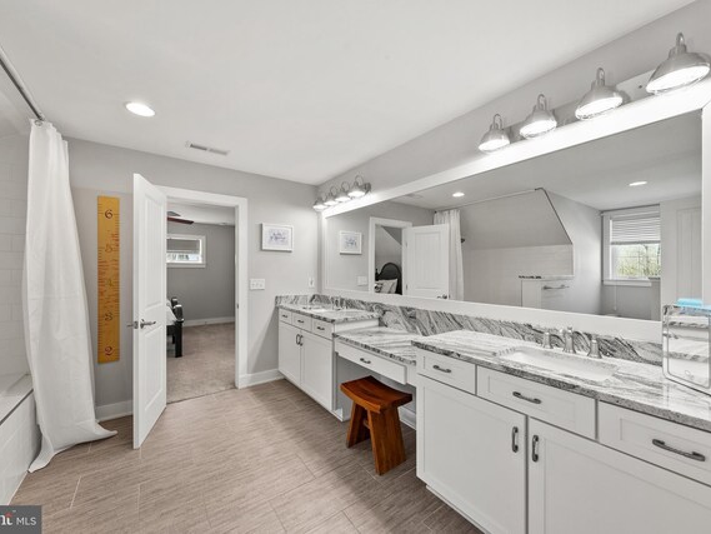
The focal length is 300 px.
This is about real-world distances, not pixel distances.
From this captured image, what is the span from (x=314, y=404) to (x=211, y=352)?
104 inches

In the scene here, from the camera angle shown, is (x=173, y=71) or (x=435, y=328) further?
(x=435, y=328)

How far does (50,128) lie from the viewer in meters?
2.20

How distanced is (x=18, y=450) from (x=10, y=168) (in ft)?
6.70

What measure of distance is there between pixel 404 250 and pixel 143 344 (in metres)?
2.21

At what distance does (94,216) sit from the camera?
2637 mm

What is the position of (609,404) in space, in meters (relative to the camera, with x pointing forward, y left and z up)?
(1.05, -0.89, -0.48)

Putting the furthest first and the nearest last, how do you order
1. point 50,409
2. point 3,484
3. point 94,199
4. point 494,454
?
point 94,199 → point 50,409 → point 3,484 → point 494,454

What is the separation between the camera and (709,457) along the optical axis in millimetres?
866

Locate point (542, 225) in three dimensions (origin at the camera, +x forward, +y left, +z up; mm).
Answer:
(1822, -1142, 250)

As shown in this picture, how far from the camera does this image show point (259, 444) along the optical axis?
228 centimetres

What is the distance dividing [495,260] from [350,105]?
1.44 m

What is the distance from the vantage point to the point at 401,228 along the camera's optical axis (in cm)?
267

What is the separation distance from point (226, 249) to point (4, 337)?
5.23 metres

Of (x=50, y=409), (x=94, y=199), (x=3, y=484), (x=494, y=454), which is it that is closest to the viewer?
(x=494, y=454)

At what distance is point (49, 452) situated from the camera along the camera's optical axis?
2.07 m

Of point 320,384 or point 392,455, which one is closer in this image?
point 392,455

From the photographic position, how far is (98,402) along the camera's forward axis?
2648 millimetres

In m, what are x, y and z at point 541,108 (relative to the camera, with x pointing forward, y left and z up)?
(1.65, -1.02, 0.87)

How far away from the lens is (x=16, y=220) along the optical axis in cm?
235

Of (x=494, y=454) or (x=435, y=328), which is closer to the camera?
(x=494, y=454)

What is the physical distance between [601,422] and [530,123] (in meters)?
1.43

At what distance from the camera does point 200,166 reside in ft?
10.3
